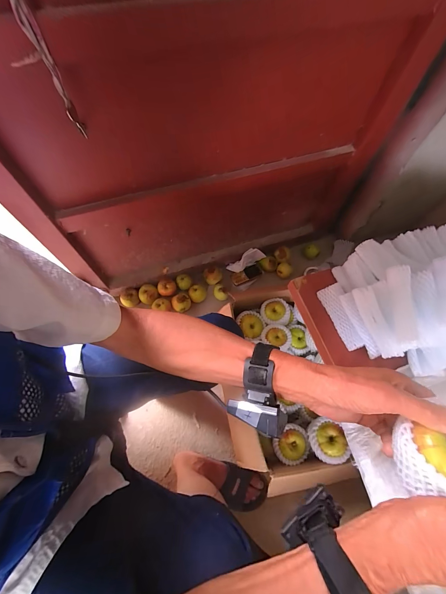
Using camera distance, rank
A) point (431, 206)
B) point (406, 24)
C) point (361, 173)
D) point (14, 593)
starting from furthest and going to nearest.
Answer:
point (431, 206)
point (361, 173)
point (406, 24)
point (14, 593)

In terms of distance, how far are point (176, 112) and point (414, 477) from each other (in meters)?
0.614

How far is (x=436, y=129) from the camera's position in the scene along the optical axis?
0.630m

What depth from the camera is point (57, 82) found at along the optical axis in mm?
368

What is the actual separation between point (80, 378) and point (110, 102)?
0.472m

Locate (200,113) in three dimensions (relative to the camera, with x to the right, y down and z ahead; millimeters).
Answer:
(-43, -342, 471)

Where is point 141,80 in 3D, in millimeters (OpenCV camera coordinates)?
(-125, -330, 387)

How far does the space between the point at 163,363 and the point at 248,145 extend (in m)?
0.491

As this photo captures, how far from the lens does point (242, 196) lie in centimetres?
73.9

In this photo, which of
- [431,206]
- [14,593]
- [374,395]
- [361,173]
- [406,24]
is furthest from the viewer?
[431,206]

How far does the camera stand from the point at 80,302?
11.29 inches

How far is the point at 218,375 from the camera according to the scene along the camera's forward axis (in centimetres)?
33.5

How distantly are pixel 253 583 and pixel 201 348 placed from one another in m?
0.228

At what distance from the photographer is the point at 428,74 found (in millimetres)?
585

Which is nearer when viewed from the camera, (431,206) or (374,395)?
(374,395)

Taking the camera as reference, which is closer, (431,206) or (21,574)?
(21,574)

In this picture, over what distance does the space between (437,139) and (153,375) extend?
898 mm

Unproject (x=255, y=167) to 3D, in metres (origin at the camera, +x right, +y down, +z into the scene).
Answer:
(0.085, -0.346, 0.678)

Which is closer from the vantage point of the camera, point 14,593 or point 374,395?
point 374,395

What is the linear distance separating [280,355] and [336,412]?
8.7 centimetres

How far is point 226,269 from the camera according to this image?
981 millimetres

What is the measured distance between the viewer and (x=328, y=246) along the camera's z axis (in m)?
1.025

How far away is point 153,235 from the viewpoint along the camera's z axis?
2.498 ft
